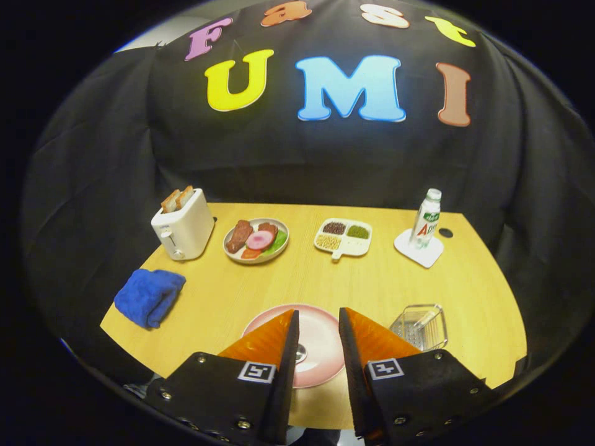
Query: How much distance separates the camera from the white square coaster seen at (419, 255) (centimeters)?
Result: about 46.6 centimeters
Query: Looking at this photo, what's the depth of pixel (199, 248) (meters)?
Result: about 0.529 meters
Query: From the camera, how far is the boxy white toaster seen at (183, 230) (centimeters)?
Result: about 46.3 centimeters
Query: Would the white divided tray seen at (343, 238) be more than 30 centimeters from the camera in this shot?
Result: yes
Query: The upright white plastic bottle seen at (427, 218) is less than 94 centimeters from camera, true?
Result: yes
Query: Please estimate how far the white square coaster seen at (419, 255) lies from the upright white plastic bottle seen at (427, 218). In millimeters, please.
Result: about 125 millimeters
